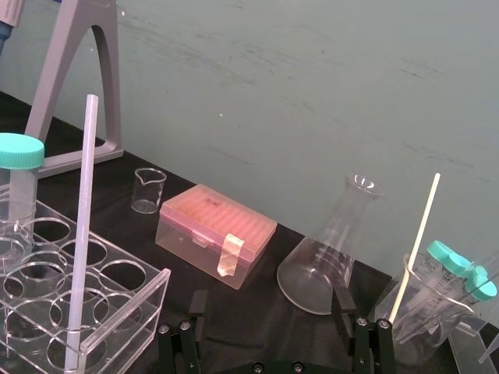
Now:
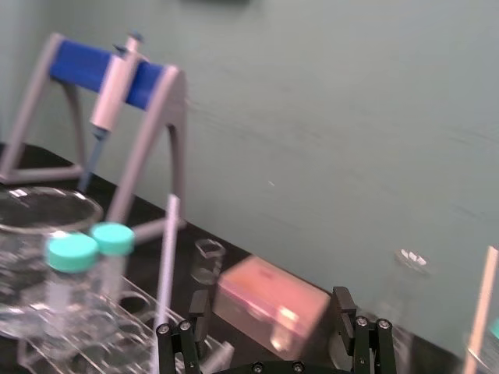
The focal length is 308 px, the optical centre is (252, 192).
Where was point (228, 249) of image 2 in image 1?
[170, 178]
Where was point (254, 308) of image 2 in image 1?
[199, 236]
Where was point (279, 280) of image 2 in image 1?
[226, 209]
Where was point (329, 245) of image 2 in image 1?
[278, 181]
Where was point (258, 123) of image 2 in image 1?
[206, 45]
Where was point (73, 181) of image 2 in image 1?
out of view
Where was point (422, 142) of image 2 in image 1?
[376, 75]
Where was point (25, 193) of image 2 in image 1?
out of view
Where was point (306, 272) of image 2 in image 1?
[254, 207]
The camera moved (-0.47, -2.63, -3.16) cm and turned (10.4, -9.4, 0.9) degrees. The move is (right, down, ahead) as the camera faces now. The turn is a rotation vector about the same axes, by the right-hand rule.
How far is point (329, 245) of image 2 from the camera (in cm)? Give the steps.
In image 1: (278, 181)
Lens distortion: small
Without the rotation = (278, 181) rotated by (-10.4, 9.4, -0.9) degrees = (331, 237)
Disparity in y = 237 - 245 = -8 px, too small to triangulate
Estimated depth ~ 75.4 cm
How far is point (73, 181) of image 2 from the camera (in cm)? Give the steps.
In image 1: out of view, so can't triangulate
Estimated depth ~ 64.3 cm
